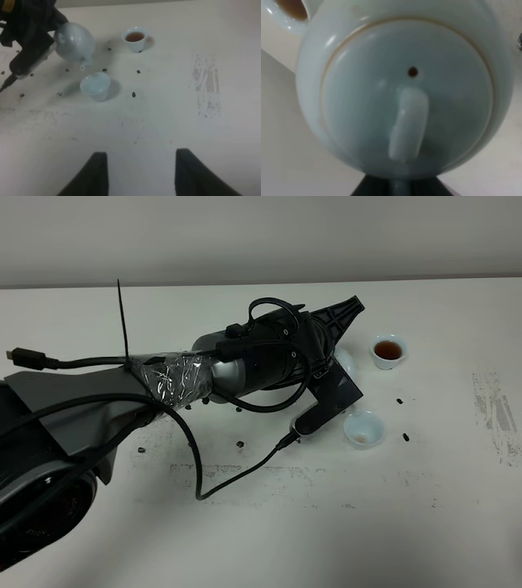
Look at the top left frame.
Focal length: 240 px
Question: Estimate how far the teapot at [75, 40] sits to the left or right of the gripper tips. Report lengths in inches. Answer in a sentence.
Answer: The sideways correction needed to align the end effector with the teapot at [75, 40] is 3.7 in to the left.

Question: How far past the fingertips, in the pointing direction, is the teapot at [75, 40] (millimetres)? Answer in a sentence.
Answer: The gripper's remaining advance to be level with the teapot at [75, 40] is 314 mm.

